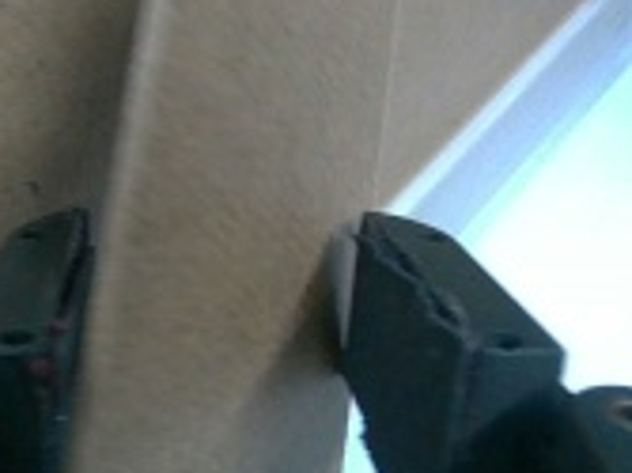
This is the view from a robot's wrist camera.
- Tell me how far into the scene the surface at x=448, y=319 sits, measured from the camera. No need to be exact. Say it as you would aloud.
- Eight centimetres
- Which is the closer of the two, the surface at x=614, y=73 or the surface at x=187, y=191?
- The surface at x=187, y=191
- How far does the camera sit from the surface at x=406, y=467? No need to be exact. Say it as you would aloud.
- Eight centimetres
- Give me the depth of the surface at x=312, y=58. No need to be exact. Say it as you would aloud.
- Ten centimetres
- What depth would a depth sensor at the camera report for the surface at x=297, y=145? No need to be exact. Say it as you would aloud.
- Ten centimetres
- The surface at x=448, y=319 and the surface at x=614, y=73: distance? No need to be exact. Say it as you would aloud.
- Eighteen centimetres
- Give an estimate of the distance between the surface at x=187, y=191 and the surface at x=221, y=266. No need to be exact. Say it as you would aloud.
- One centimetre
